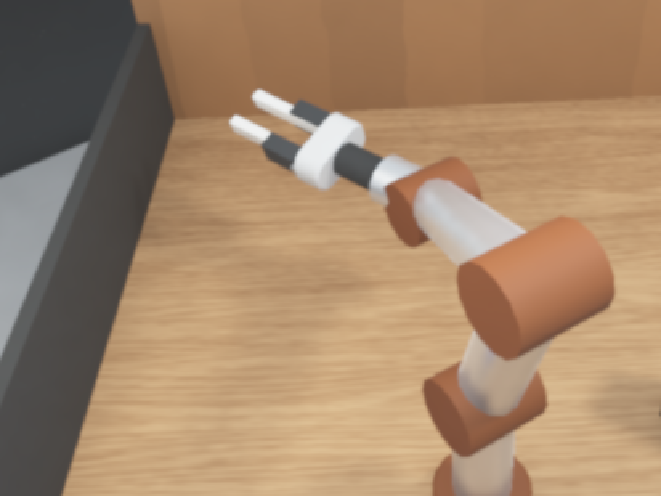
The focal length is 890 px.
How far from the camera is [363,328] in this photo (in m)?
1.188

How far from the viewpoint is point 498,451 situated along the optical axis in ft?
2.843

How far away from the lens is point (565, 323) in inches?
25.56

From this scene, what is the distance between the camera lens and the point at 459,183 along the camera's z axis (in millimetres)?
1019

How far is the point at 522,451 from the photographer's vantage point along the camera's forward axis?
1024mm

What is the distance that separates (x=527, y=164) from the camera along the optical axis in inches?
55.27

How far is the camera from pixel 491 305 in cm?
65.3
